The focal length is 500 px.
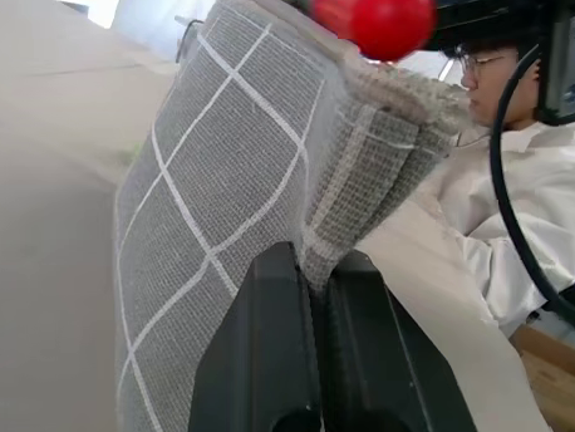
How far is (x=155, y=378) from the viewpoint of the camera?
12.7 cm

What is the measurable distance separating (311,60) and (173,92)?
0.381ft

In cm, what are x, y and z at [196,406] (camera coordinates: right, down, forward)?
(-1.1, 2.4, 6.1)

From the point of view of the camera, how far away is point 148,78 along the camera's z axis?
53.1cm

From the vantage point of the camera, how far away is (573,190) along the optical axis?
2.430 feet

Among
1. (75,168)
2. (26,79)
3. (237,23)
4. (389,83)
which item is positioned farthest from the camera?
(26,79)

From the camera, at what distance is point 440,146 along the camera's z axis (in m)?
0.070

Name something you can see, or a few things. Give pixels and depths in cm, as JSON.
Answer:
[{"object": "grey plaid pouch", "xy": [221, 232], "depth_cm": 12.8}]

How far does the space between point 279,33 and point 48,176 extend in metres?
0.169

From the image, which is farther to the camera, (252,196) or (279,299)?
(252,196)

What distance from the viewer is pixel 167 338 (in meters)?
0.129

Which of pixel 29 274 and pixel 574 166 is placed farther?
pixel 574 166

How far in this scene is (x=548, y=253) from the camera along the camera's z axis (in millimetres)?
713

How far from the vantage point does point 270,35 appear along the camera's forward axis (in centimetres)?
14.4

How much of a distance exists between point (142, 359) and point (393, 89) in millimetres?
107

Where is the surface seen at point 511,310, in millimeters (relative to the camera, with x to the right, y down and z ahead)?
(309, 131, 692)

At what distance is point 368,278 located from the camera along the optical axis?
7.3cm

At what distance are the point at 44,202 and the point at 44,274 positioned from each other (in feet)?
0.192
